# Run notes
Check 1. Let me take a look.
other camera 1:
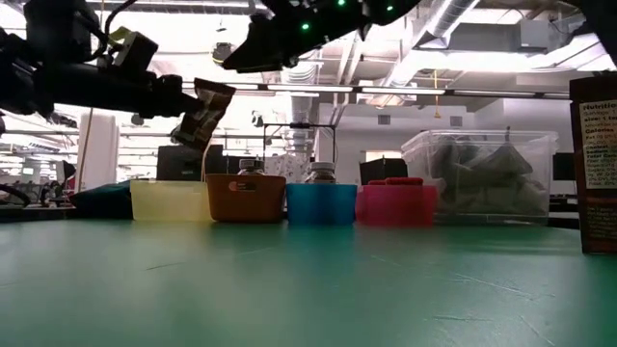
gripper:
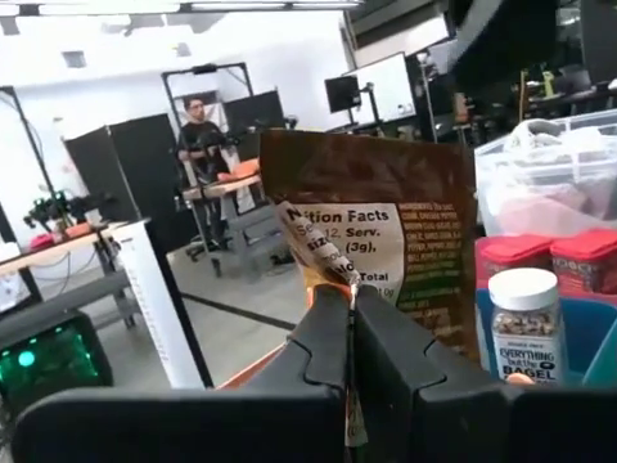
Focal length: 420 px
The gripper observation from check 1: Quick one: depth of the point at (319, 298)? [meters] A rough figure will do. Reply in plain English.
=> The point at (319, 298) sits about 0.1 m away.
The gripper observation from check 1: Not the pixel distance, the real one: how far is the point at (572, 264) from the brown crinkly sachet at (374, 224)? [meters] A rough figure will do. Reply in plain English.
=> Around 0.4 m, point to point.
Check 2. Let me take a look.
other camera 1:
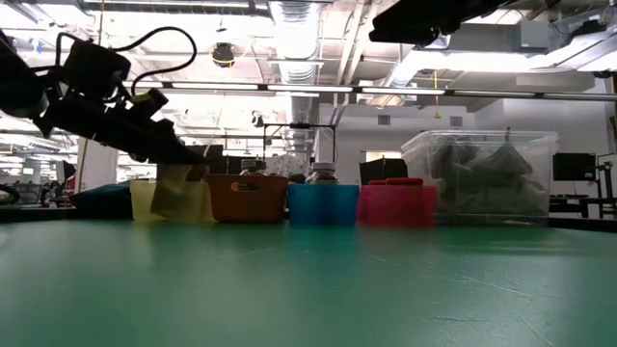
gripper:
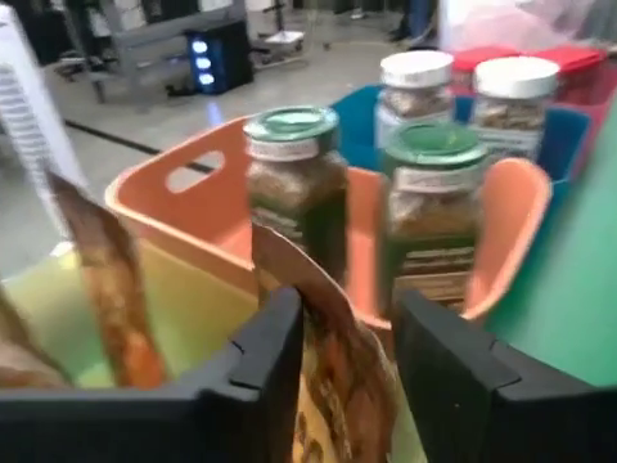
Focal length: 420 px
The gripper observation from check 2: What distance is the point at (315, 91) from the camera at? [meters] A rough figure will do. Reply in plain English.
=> Looks like 3.5 m.
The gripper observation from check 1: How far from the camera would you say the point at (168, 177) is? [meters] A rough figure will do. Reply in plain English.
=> 4.6 m.
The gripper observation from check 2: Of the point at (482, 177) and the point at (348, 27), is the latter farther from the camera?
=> yep
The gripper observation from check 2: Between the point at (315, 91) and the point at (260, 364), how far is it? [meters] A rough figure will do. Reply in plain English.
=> They're about 3.6 m apart.
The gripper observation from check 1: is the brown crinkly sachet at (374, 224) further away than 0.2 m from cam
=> nope
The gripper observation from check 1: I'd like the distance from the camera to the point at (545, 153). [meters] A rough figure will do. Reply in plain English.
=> The camera is 0.5 m from the point at (545, 153).
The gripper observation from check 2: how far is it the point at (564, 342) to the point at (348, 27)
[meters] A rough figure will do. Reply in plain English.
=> Best guess: 5.6 m.
